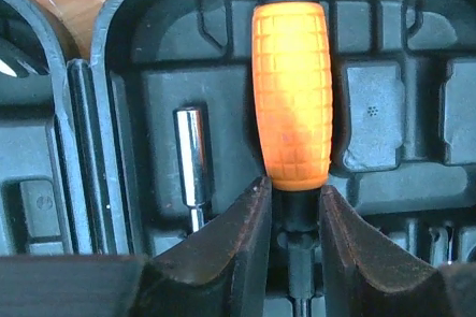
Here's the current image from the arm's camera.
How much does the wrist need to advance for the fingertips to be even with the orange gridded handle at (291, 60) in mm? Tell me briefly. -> 23 mm more.
